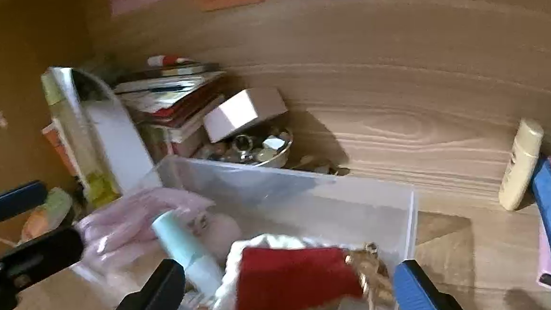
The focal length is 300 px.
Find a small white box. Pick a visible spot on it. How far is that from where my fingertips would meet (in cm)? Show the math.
Where the fingertips would meet: pixel (290, 270), depth ≈ 12.9 cm
Small white box: pixel (256, 105), depth ≈ 30.2 cm
Forward = object depth − fingertip depth = 30.2 − 12.9 = 17.3 cm
Right of the fingertips ≈ -3.4 cm
Down from the fingertips ≈ -12.4 cm
Distance = √(forward² + right² + down²) = √(17.3² + (-3.4)² + (-12.4)²) = 21.6 cm
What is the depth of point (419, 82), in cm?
27.8
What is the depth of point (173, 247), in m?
0.20
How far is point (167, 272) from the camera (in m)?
0.10
